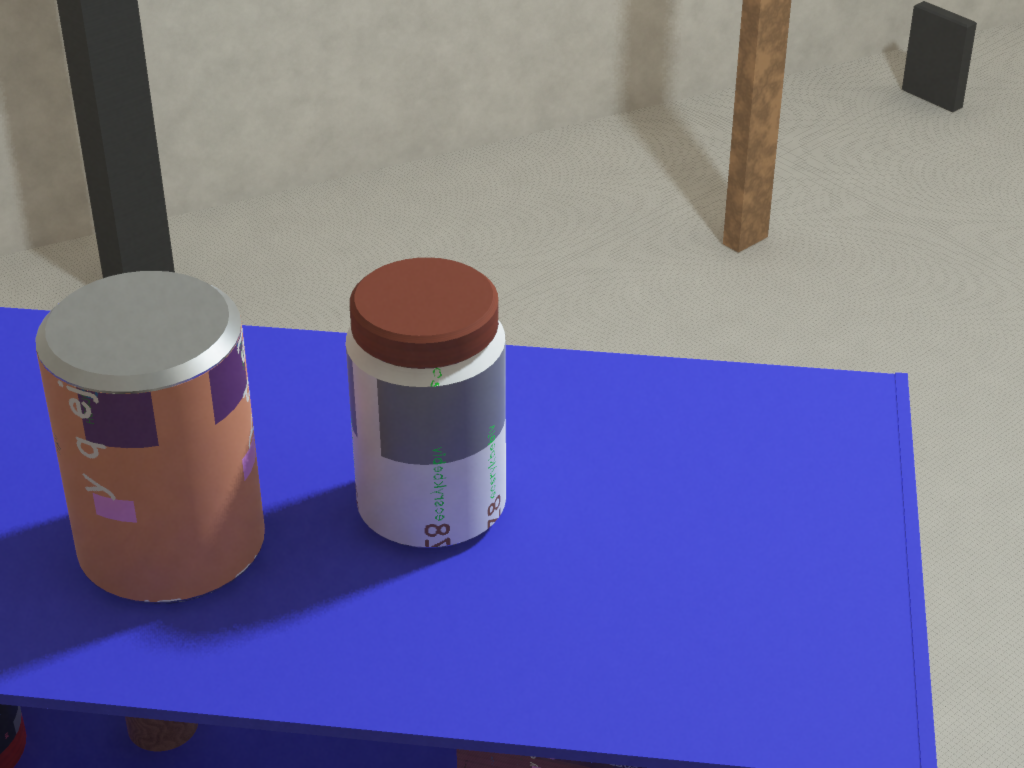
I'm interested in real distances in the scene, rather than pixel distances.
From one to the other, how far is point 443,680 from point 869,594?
0.557 feet

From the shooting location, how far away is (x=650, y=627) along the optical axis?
68.5 cm

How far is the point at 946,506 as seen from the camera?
287.0 cm

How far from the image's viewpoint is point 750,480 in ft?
2.474

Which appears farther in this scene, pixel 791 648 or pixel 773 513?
pixel 773 513

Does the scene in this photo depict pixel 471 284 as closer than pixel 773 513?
Yes

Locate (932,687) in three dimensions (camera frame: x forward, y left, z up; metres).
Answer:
(2.560, -0.596, -0.430)

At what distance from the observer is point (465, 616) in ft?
2.265

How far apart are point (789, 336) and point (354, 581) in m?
2.600

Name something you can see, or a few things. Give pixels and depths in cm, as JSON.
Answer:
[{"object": "can", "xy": [153, 434], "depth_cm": 64.2}]

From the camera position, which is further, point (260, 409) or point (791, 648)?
point (260, 409)

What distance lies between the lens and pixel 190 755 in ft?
2.816

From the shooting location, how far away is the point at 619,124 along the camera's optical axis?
12.664 ft

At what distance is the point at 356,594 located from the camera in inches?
27.56

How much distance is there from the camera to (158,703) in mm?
655

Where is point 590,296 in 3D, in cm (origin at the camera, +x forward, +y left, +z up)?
(334.2, -14.5, 16.2)

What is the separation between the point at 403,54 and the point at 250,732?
284.0 cm

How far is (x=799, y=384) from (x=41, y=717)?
39.8 cm
